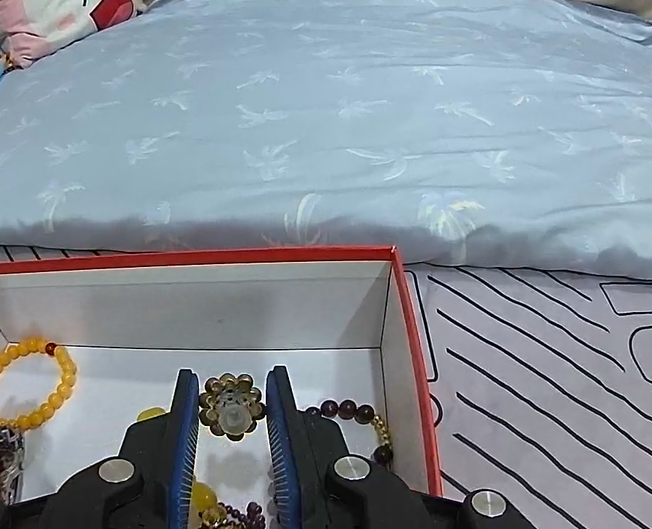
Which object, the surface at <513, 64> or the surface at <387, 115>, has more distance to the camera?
The surface at <513, 64>.

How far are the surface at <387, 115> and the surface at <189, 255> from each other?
About 22.9 cm.

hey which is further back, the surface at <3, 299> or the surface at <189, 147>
The surface at <189, 147>.

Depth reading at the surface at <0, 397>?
About 19.2 cm.

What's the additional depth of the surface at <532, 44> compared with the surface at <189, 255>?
About 36.6 cm.

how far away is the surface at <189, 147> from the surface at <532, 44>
About 52.6 cm.

